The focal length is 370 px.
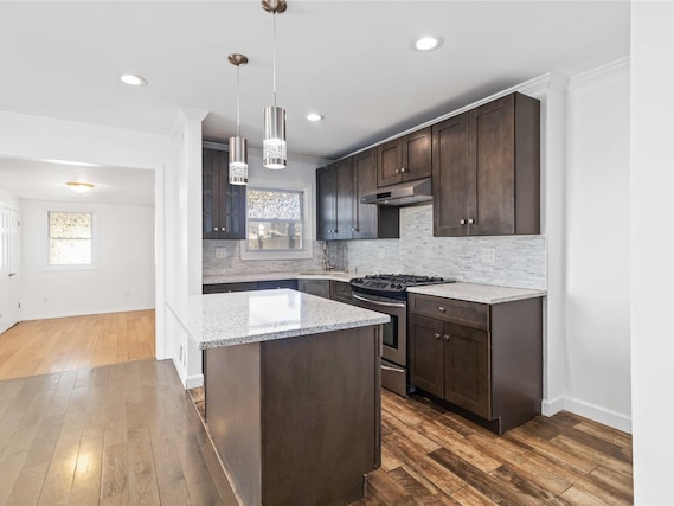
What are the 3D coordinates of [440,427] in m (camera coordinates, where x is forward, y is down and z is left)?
(2.55, 1.21, -0.72)

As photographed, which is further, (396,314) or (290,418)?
(396,314)

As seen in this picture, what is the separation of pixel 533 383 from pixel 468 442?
723 millimetres

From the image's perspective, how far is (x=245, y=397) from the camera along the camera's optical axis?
1.73 metres

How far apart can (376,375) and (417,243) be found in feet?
7.25

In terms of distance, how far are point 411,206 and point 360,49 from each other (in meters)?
1.95

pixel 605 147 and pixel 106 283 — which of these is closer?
pixel 605 147

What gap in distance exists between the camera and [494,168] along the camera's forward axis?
8.69 ft

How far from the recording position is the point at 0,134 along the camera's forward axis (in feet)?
10.6

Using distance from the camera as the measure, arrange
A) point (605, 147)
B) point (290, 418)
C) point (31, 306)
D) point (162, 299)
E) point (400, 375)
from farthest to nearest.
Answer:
point (31, 306), point (162, 299), point (400, 375), point (605, 147), point (290, 418)

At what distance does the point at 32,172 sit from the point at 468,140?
5.14m

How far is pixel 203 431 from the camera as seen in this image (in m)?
2.51

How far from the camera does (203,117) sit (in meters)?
3.26

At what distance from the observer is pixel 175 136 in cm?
378

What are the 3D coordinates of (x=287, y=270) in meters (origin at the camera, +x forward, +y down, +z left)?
(4.81, 0.24, 0.66)

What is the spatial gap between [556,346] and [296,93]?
9.11ft

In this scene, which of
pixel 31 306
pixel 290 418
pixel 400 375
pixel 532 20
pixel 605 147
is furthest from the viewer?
pixel 31 306

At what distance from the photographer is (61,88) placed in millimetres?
2753

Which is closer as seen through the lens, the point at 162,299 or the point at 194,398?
the point at 194,398

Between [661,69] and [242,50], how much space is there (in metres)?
2.21

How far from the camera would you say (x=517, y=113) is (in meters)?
2.53

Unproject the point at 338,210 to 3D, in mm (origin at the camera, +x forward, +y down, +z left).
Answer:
(4500, -524, -15)

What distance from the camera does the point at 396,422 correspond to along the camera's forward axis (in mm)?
2619
